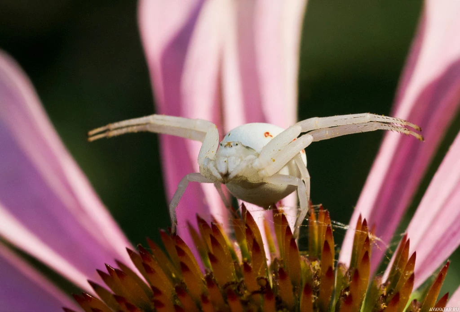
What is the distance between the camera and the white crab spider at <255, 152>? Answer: Measured from the camera, the white crab spider at <255, 152> is 2 inches away.
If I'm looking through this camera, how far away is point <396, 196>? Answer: Point <396, 196> sits 3 inches from the camera.
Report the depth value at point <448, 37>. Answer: The depth of point <448, 37> is 3 inches.
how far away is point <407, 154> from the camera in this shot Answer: Along the camera's viewing axis, point <407, 154> is 3 inches out.
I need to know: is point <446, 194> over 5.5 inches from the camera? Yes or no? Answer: No
